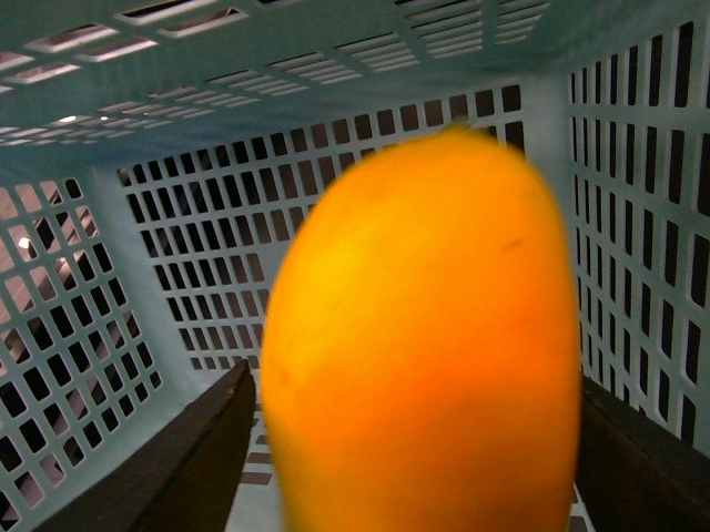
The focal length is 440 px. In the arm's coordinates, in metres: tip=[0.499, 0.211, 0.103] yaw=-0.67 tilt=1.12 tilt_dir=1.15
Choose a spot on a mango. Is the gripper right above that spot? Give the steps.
Mango: at (422, 334)
Where the gripper would land: (389, 370)
Error right in the image ≈ 0.017 m
Error up in the image ≈ -0.005 m (measured in the arm's xy plane; from this camera angle, the point appears above the landing spot)
Image right, in the arm's axes = (cos(yaw), sin(yaw)) = (cos(-0.67), sin(-0.67)) = (0.784, -0.621)
Image up, in the arm's axes = (-sin(yaw), cos(yaw)) = (0.621, 0.784)
Move = error right × image right + error up × image up = 0.017 × (0.784, -0.621) + (-0.005) × (0.621, 0.784) = (0.010, -0.014) m
New position = tip + move = (0.499, 0.211) + (0.010, -0.014) = (0.509, 0.197) m
Length of the move = √(0.010² + (-0.014)²) = 0.017 m
Lined up (within 0.02 m)? 0.017 < 0.02, so yes
